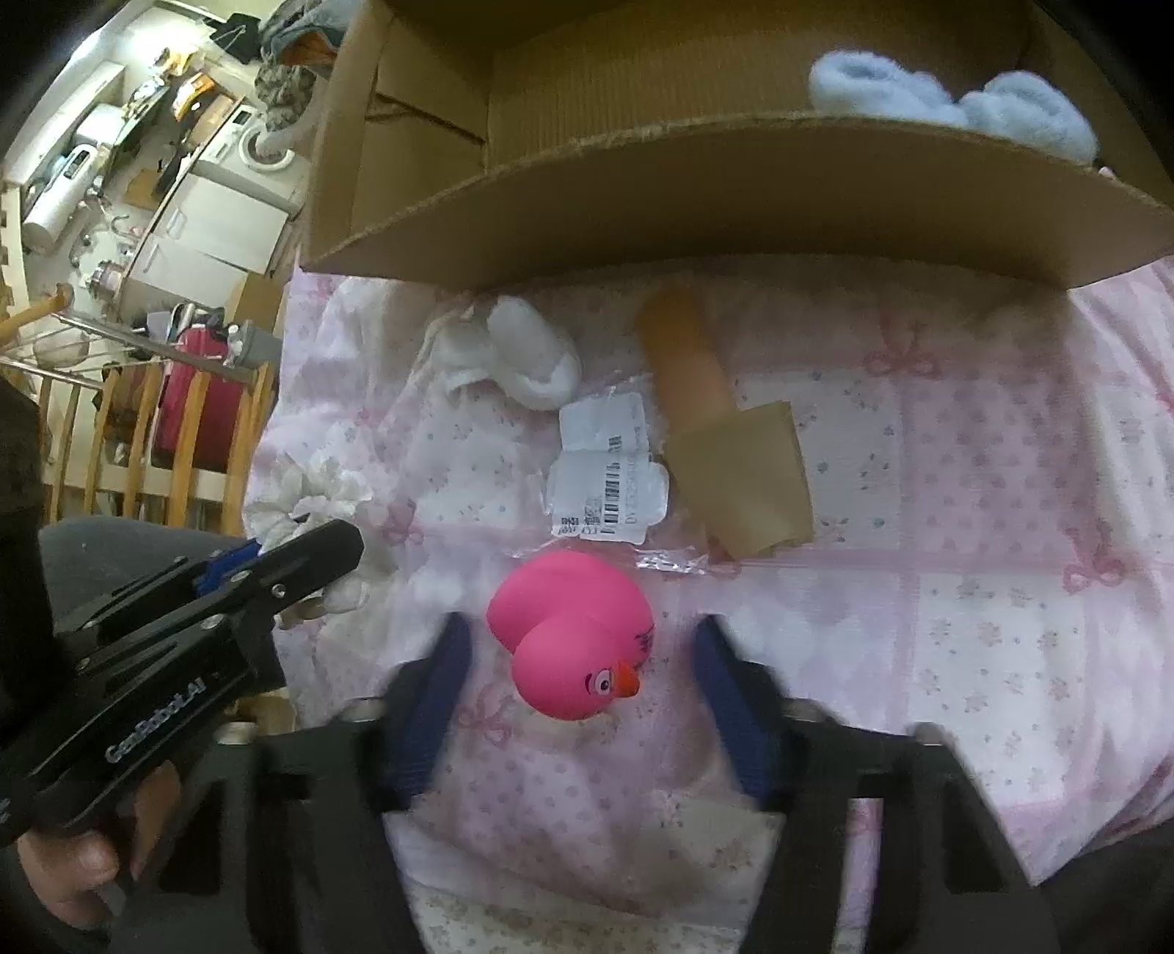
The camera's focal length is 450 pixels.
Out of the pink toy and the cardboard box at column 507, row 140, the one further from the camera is the cardboard box.
